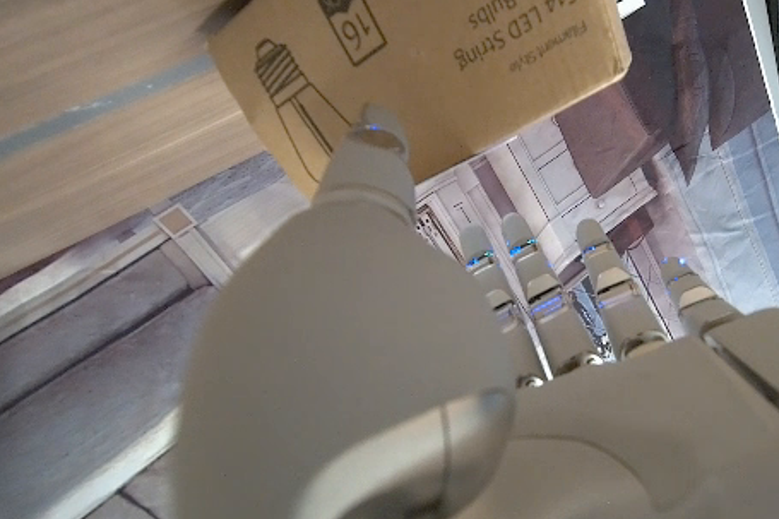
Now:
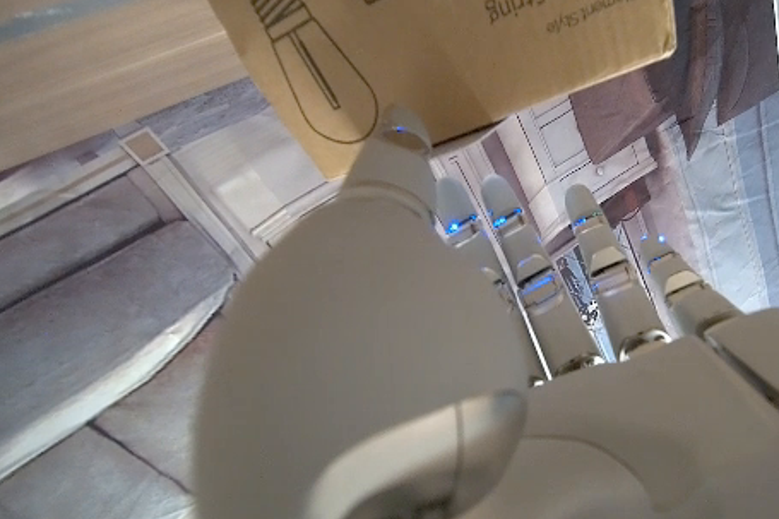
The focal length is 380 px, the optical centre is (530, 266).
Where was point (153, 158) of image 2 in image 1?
[183, 231]
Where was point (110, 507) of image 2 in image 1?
out of view
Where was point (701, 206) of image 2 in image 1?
[706, 228]
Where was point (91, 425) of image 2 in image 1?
[121, 493]
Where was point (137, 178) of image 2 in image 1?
[169, 251]
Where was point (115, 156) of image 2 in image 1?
[150, 232]
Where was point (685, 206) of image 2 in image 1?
[690, 230]
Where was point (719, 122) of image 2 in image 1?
[714, 146]
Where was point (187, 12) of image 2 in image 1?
[209, 96]
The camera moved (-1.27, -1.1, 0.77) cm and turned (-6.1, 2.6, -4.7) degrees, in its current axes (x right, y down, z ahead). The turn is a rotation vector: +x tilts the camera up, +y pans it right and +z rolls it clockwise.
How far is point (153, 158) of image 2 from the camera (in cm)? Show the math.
Same point in image 1: (183, 231)
Lens distortion: small, but non-square pixels can throw off triangulation
Depth by eye ≈ 37.4 cm
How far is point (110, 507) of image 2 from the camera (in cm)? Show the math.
Same point in image 1: out of view, so can't triangulate
Depth by eye ≈ 43.2 cm
